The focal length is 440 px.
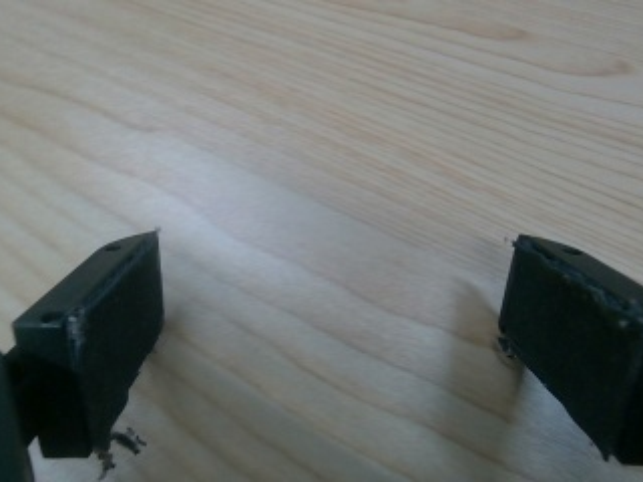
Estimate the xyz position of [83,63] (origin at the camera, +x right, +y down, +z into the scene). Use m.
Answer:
(-0.079, -0.059, 0.139)

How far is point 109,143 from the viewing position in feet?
0.408

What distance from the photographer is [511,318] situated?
0.090 m

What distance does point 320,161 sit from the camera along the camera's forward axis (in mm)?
125

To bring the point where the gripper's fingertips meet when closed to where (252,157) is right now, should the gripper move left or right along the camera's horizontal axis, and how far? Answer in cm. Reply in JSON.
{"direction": "left", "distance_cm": 2.0}

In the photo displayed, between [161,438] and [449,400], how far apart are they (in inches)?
2.44

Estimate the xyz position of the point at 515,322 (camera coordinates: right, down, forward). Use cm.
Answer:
(3.8, 1.6, 8.8)

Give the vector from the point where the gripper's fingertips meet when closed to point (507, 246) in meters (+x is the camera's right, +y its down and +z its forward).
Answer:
(0.048, -0.005, 0.004)

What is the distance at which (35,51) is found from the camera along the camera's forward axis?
141mm

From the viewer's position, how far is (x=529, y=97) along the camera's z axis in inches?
5.60

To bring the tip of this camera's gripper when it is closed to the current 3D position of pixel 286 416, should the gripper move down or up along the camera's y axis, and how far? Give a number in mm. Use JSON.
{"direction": "down", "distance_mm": 31}

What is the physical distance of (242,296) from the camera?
105 millimetres

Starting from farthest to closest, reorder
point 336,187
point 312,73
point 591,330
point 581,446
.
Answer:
point 312,73 → point 336,187 → point 581,446 → point 591,330

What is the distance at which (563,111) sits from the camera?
0.140 meters

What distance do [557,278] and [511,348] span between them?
0.032 meters

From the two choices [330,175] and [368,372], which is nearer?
[368,372]

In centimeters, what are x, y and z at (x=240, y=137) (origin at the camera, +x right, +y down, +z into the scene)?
(-2.4, -3.1, 12.8)

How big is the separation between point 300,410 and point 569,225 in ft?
0.280

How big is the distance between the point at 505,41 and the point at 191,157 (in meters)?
0.114

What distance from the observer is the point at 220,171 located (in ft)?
0.400

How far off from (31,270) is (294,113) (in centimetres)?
8.5

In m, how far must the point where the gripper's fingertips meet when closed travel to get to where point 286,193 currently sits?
0.023

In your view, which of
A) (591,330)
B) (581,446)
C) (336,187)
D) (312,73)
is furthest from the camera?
(312,73)

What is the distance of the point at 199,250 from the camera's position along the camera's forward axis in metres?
0.110

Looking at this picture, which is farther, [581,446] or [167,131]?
[167,131]

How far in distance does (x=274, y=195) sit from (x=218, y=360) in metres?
0.046

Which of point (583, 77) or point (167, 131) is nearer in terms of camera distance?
point (167, 131)
